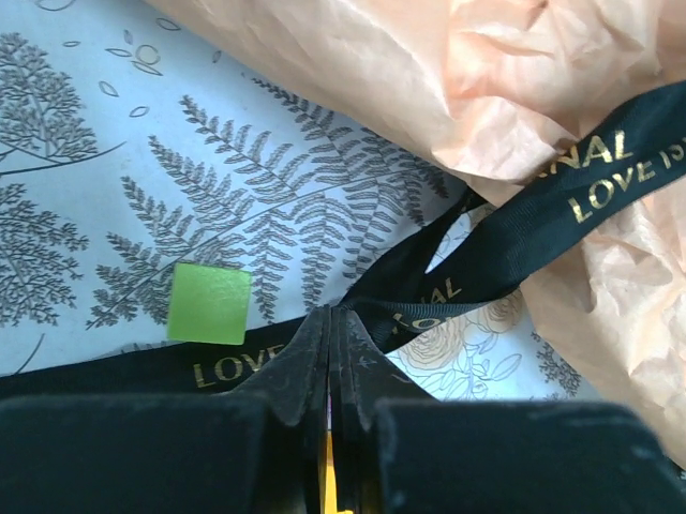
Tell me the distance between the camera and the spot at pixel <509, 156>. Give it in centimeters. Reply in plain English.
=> Looks like 14cm.
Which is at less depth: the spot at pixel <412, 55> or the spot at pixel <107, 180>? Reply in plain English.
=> The spot at pixel <412, 55> is closer.
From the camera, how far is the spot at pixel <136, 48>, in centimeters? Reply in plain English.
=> Approximately 17cm.
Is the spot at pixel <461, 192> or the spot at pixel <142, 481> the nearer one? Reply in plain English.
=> That would be the spot at pixel <142, 481>.
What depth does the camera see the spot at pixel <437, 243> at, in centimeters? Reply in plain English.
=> Estimated at 19cm.
